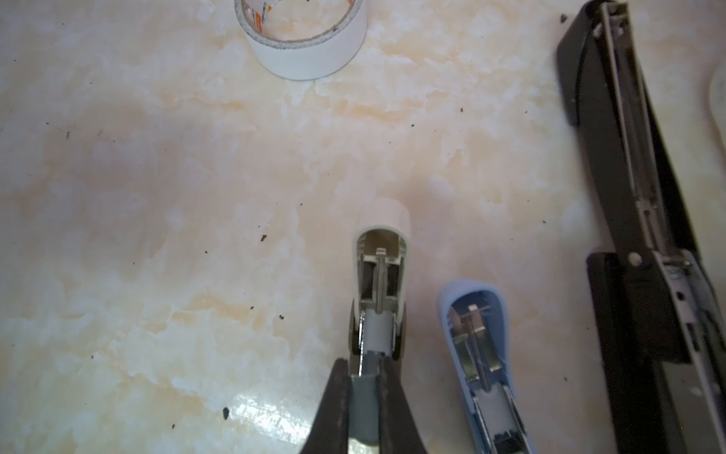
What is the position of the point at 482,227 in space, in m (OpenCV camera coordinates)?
(0.072, 0.000, 0.151)

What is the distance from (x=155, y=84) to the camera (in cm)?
19.5

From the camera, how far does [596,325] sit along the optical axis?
0.13 m

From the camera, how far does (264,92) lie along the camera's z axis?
7.28 inches

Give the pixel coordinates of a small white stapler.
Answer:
[380,272]

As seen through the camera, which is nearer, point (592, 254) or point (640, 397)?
point (640, 397)

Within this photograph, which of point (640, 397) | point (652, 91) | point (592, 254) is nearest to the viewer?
point (640, 397)

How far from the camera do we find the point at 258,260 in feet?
0.52

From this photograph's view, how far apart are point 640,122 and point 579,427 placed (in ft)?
0.48

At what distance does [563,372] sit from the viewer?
0.13 meters

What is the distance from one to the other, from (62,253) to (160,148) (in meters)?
0.09

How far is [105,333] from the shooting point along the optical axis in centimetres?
15.5

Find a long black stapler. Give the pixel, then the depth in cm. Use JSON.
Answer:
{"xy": [636, 188], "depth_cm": 12.2}

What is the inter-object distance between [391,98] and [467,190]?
7.8 centimetres

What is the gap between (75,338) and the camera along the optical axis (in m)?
0.16

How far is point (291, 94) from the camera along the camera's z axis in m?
0.18

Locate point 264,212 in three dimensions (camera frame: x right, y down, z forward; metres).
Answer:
(-0.062, -0.009, 0.165)

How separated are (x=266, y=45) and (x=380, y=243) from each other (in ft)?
0.50

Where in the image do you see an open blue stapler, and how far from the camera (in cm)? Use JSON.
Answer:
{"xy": [475, 334], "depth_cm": 11.7}
